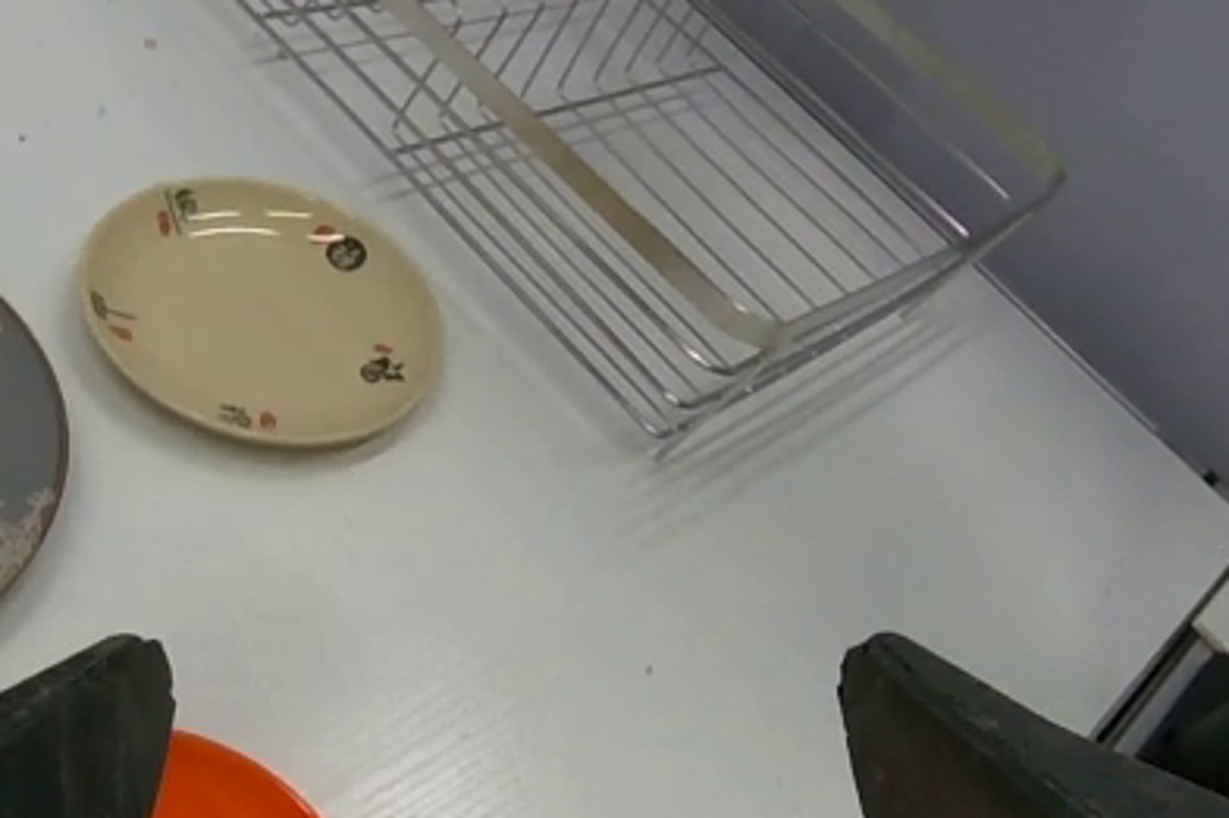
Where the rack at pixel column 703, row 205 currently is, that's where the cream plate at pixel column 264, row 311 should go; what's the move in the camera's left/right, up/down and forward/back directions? right: 209 millimeters / up: 93 millimeters / forward: 185 millimeters
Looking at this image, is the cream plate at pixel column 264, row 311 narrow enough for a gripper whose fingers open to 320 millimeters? yes
